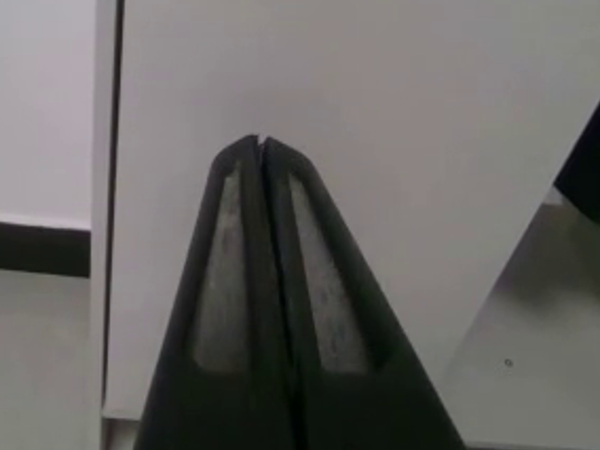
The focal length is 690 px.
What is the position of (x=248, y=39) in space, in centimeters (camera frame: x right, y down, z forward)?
(-2.2, -7.6, 28.1)

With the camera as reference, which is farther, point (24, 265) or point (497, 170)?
point (24, 265)

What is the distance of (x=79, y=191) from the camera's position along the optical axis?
64.7 cm

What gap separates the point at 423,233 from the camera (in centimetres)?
37.6

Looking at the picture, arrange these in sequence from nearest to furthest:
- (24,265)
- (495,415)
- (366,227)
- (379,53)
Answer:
1. (379,53)
2. (366,227)
3. (495,415)
4. (24,265)

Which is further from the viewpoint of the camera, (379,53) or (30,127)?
(30,127)

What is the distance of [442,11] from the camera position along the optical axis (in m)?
0.287

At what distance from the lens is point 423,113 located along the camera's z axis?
1.055 feet

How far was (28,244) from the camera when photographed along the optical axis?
2.221ft

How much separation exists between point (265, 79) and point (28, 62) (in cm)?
34.1

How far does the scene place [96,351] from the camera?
41.2 centimetres

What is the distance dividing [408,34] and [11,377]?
500mm

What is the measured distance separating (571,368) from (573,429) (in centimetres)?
5.9

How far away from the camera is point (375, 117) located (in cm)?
31.9

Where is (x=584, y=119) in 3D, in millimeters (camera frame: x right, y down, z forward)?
(129, -49, 337)

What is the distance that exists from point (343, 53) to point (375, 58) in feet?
0.045

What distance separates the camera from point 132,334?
404 millimetres

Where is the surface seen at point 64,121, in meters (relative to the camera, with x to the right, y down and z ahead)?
(-0.210, -0.092, 0.594)

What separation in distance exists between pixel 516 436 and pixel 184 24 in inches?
16.81

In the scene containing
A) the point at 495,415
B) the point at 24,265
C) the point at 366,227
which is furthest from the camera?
the point at 24,265

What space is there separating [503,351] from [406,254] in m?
0.269

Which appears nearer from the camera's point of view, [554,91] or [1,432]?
[554,91]

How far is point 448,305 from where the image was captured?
0.421 metres
